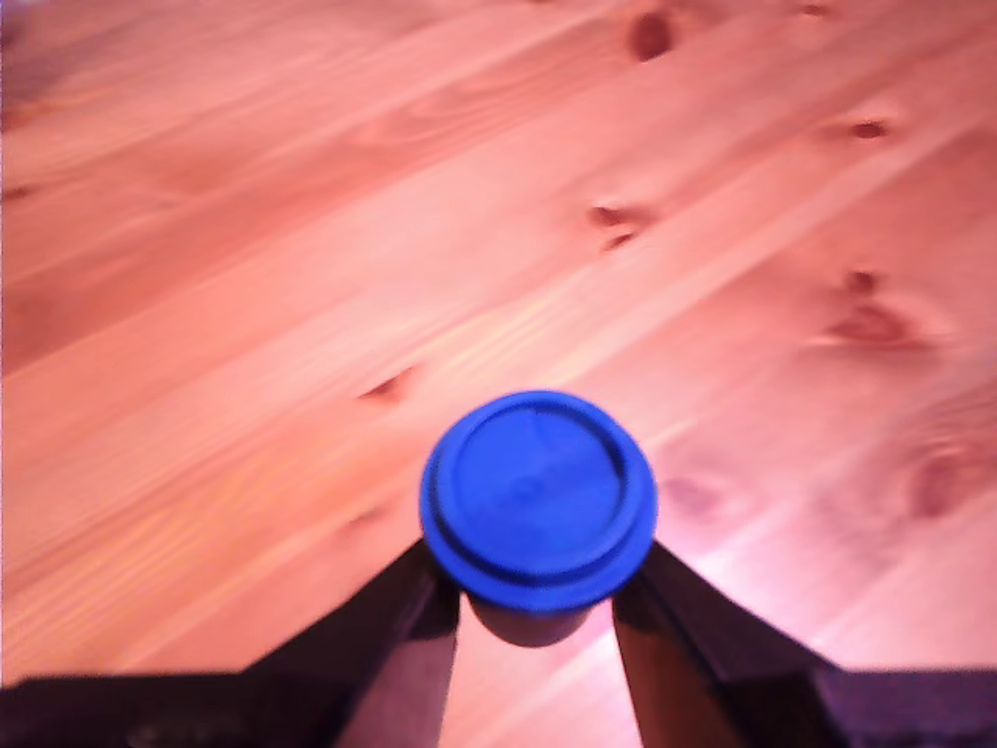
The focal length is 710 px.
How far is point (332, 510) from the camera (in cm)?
28.1
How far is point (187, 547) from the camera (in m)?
0.275
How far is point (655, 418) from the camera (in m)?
0.298
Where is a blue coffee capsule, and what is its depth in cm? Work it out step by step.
Position in the image: (538, 499)
Edge pixels: (458, 585), (619, 424)
Size in the image = sqrt((619 - 458)**2 + (585 - 424)**2) = 228 px
Physical size ~ 3.1 cm
Depth = focal length * physical size / size in the image = 710 * 3.1 / 228 = 9.7 cm
